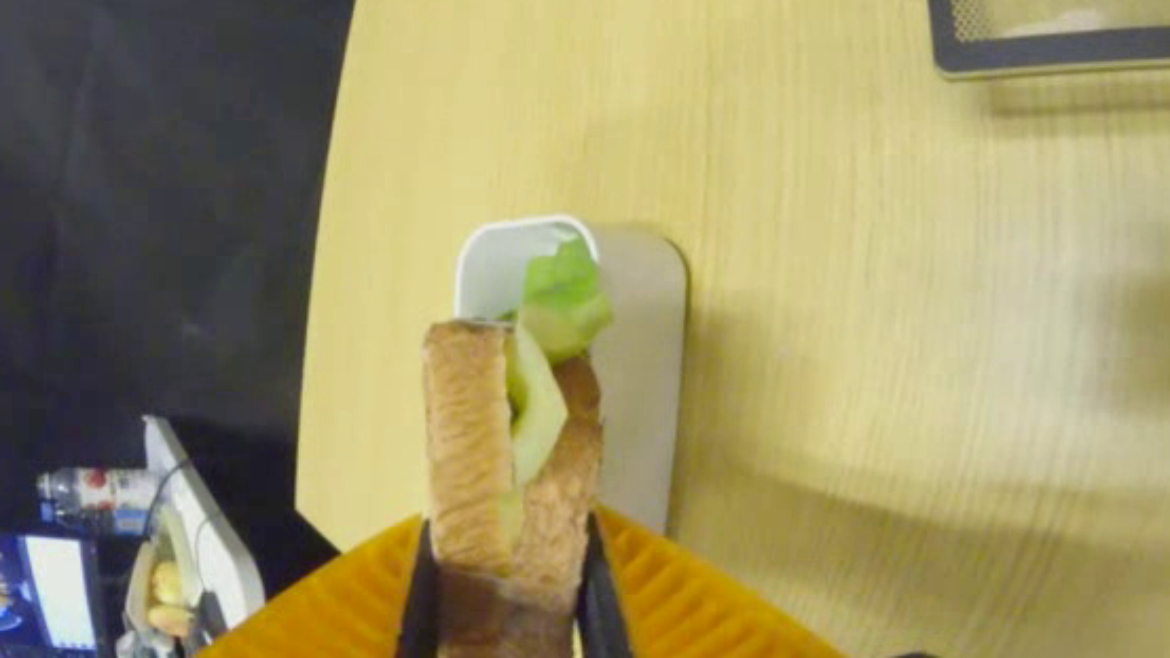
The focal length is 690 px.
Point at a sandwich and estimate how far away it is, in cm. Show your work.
Pixel: (510, 384)
Edges: (430, 486), (597, 486)
Apparent size = 597 - 430 = 167 px
Physical size ≈ 3.1 cm
Depth = focal length * physical size / apparent size = 690 * 3.1 / 167 = 12.8 cm
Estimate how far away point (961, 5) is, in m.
0.133
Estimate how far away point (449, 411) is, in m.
0.122
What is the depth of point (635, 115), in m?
0.237
